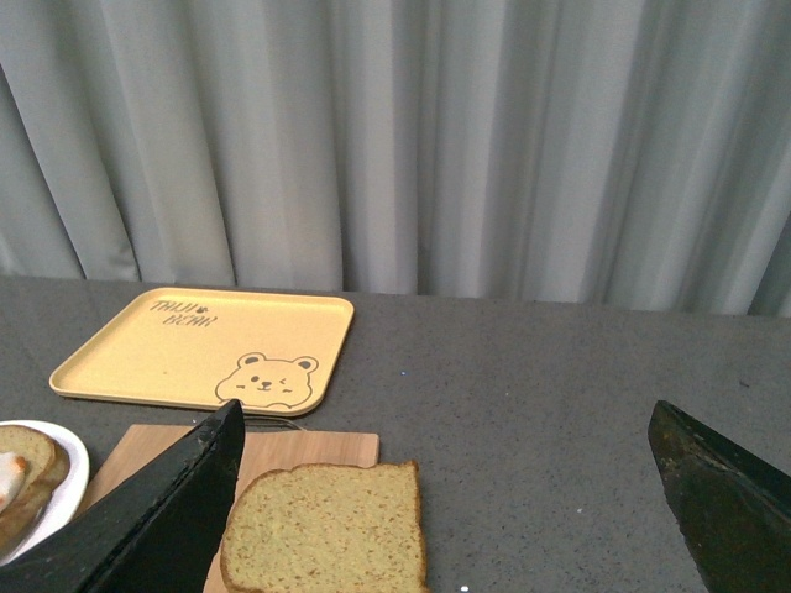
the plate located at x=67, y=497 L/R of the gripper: left
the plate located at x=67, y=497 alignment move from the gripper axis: 27.2 centimetres to the left, 26.0 centimetres down
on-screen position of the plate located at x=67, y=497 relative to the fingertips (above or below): below
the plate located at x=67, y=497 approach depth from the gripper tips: 18.3 centimetres
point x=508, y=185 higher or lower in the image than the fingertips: higher
